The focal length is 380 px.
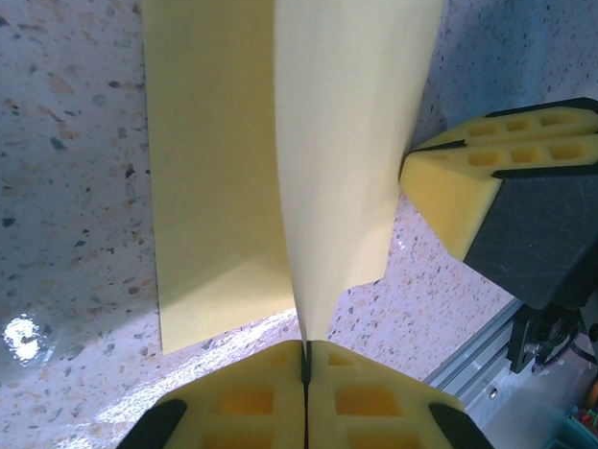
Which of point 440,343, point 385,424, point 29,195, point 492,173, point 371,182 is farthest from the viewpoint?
point 440,343

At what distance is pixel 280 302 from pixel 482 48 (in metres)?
0.134

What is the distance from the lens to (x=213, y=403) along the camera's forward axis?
0.063 meters

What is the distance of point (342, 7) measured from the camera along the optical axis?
0.106 m

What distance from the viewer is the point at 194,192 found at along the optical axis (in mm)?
100

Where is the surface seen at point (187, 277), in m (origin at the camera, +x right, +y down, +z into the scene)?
(-0.032, 0.015, 0.108)

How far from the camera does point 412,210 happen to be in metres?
0.164

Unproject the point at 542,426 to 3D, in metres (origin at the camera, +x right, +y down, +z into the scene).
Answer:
(0.349, 0.289, 0.528)

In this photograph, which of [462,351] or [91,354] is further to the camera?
[462,351]

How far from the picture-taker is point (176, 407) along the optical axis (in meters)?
0.061

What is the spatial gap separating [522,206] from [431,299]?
99 mm

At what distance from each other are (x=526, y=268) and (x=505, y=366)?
9.70 inches

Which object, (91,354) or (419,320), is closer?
(91,354)

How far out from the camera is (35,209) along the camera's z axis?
0.262ft

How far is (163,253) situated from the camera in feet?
0.331

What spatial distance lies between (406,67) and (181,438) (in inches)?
5.04

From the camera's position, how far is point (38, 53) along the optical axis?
72mm

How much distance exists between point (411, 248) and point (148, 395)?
122mm

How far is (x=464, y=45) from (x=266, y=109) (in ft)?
0.313

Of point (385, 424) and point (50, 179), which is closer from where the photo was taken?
point (385, 424)

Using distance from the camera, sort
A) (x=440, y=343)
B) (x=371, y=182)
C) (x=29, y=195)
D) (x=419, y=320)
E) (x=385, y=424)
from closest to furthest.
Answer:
(x=385, y=424) < (x=29, y=195) < (x=371, y=182) < (x=419, y=320) < (x=440, y=343)

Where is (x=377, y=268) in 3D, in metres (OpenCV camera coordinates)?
(0.034, 0.019, 0.162)

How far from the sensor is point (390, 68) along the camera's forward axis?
0.412ft
